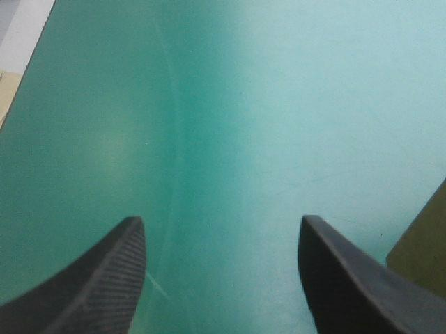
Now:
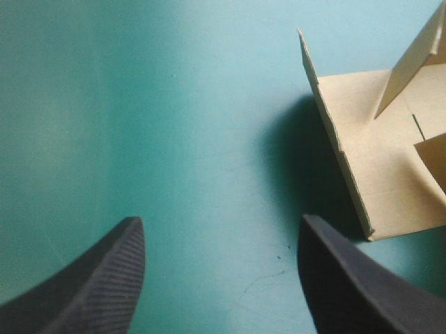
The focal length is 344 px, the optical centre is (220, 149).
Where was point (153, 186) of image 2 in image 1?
[223, 195]
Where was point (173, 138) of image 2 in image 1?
[244, 150]
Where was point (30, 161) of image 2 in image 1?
[115, 165]
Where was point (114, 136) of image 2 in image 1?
[189, 146]
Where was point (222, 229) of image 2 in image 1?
[290, 244]
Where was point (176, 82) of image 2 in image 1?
[248, 97]
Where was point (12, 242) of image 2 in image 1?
[97, 237]
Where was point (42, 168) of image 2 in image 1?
[125, 172]
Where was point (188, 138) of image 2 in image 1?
[258, 151]
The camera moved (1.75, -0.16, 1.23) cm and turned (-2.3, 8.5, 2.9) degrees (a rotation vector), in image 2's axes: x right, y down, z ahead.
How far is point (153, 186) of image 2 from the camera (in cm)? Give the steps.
Match in image 1: (223, 195)
Lens distortion: small
With the camera's turn undone = (223, 195) rotated by (2.3, -8.5, -2.9) degrees = (174, 182)
Parallax in x = 174 − 153 = 21 px
Pixels from centre = 174 − 220 = -46 px
Depth = (focal length × move right − pixels from centre × move ahead) ÷ parallax = (344 × 1.75 − (-46) × 1.23) ÷ 21 = (602 − (-56.58)) ÷ 21 = 658.58 ÷ 21 = 31.4 cm
